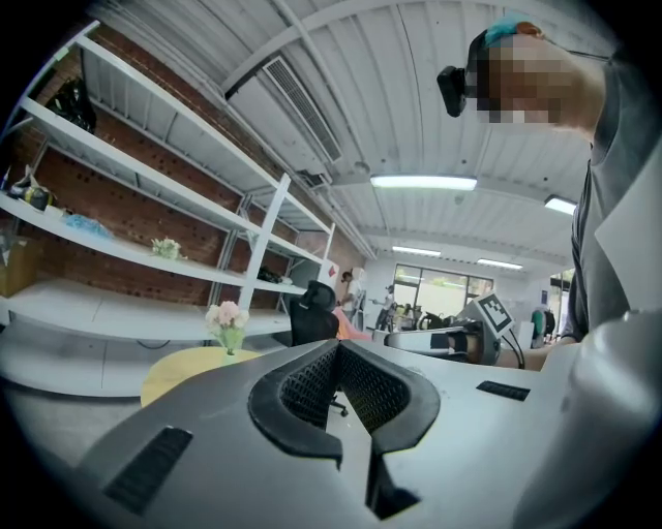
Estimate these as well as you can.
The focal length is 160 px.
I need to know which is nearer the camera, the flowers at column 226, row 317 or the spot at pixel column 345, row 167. The flowers at column 226, row 317.
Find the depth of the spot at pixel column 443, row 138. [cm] 118.4 centimeters.
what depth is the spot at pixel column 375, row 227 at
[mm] 3846 millimeters.
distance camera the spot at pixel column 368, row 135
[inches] 58.3 inches.
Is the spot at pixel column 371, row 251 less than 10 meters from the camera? Yes.
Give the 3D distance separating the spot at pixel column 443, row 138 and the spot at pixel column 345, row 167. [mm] 1363 millimeters.
